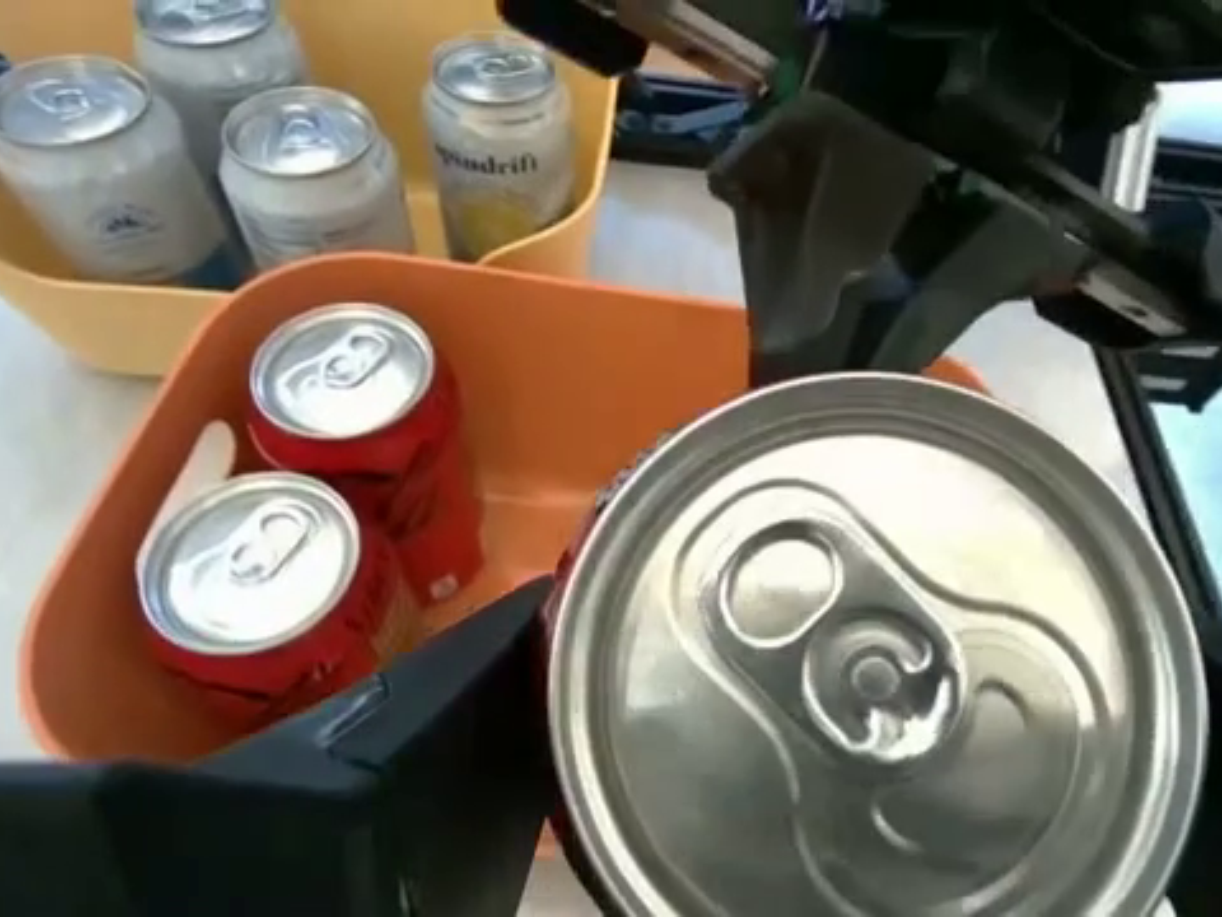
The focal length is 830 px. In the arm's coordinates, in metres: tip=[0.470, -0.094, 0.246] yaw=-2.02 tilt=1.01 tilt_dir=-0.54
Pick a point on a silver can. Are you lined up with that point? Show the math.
Silver can: at (879, 676)
Where the gripper would land if lowered vertically: (801, 609)
Error right in the picture ~ -0.001 m
Error up in the picture ~ -0.021 m
Picture right, in the arm's axes = (cos(yaw), sin(yaw)) = (cos(-2.02), sin(-2.02)) = (-0.434, -0.901)
Picture up, in the arm's axes = (-sin(yaw), cos(yaw)) = (0.901, -0.434)
Move = error right * picture right + error up * picture up = -0.001 * (-0.434, -0.901) + (-0.021) * (0.901, -0.434) = (-0.018, 0.010) m
New position = tip + move = (0.470, -0.094) + (-0.018, 0.010) = (0.452, -0.084) m
Length of the move = sqrt((-0.018)**2 + 0.010**2) = 0.021 m
Lined up (within 0.02 m)? 0.021 >= 0.02, so no
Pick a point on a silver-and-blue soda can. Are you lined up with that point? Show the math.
Silver-and-blue soda can: at (87, 141)
Where the gripper would land if lowered vertically: (801, 609)
Error right in the picture ~ -0.247 m
Error up in the picture ~ 0.242 m
Picture right, in the arm's axes = (cos(yaw), sin(yaw)) = (cos(-2.02), sin(-2.02)) = (-0.434, -0.901)
Picture up, in the arm's axes = (-sin(yaw), cos(yaw)) = (0.901, -0.434)
Move = error right * picture right + error up * picture up = -0.247 * (-0.434, -0.901) + 0.242 * (0.901, -0.434) = (0.325, 0.118) m
New position = tip + move = (0.470, -0.094) + (0.325, 0.118) = (0.795, 0.024) m
Length of the move = sqrt(0.325**2 + 0.118**2) = 0.346 m
Lined up (within 0.02 m)? 0.346 >= 0.02, so no
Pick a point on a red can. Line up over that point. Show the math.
Red can: at (278, 602)
Where the gripper would land if lowered vertically: (801, 609)
Error right in the picture ~ -0.119 m
Error up in the picture ~ 0.057 m
Picture right, in the arm's axes = (cos(yaw), sin(yaw)) = (cos(-2.02), sin(-2.02)) = (-0.434, -0.901)
Picture up, in the arm's axes = (-sin(yaw), cos(yaw)) = (0.901, -0.434)
Move = error right * picture right + error up * picture up = -0.119 * (-0.434, -0.901) + 0.057 * (0.901, -0.434) = (0.103, 0.082) m
New position = tip + move = (0.470, -0.094) + (0.103, 0.082) = (0.573, -0.012) m
Length of the move = sqrt(0.103**2 + 0.082**2) = 0.132 m
Lined up before moving (within 0.02 m)? 0.132 >= 0.02, so no
